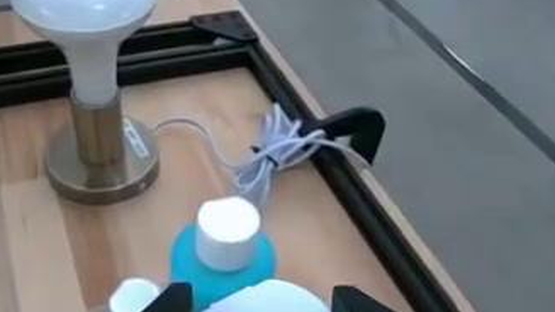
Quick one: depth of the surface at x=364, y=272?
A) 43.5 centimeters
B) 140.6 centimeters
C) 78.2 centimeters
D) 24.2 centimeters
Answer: A)
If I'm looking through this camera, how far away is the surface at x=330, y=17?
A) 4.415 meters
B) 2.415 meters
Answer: B)
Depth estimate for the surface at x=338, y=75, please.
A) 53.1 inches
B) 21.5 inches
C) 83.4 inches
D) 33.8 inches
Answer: C)
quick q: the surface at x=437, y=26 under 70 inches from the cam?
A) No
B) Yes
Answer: A)
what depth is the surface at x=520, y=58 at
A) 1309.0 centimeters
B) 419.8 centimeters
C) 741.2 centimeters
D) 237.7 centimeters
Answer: D)
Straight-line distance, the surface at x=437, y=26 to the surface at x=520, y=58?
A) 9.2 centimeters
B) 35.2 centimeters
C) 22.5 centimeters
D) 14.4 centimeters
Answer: B)
